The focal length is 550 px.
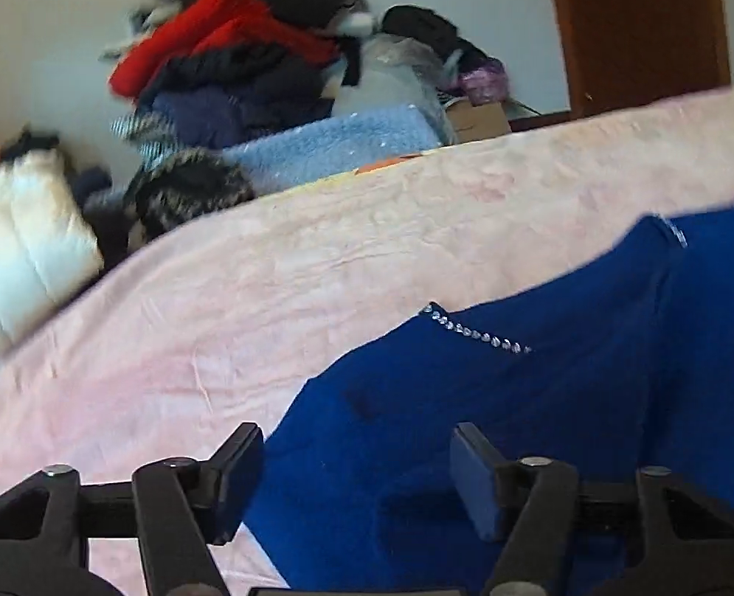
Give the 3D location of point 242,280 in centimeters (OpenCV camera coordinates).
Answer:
(-10.4, -1.5, 45.6)

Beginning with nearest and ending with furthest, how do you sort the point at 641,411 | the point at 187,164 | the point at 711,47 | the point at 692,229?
1. the point at 641,411
2. the point at 692,229
3. the point at 187,164
4. the point at 711,47

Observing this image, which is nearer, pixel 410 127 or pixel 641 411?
pixel 641 411

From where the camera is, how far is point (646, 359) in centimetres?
24.1

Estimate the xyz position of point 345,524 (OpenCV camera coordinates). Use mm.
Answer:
(-9, 95, 218)

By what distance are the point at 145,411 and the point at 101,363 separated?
0.303ft

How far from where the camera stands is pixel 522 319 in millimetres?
309

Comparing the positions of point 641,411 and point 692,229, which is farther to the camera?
point 692,229

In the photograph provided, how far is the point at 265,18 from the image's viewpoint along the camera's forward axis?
1.522 m

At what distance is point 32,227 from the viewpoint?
1.622ft

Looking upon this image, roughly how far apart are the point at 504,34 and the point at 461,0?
228 mm

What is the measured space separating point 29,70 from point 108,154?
615mm

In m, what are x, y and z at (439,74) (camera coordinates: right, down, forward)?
(0.252, -0.772, 1.795)

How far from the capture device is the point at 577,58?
2.055 m

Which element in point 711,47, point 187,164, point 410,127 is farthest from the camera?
point 711,47

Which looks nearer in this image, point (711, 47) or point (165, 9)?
point (165, 9)

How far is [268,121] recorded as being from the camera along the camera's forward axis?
155.3 cm

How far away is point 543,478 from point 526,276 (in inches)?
11.46

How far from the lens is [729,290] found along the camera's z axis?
268 millimetres

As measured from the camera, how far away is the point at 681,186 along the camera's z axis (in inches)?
17.04

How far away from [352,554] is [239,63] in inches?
60.28

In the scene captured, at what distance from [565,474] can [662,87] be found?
8.422ft

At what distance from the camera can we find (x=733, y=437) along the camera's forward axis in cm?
19.3
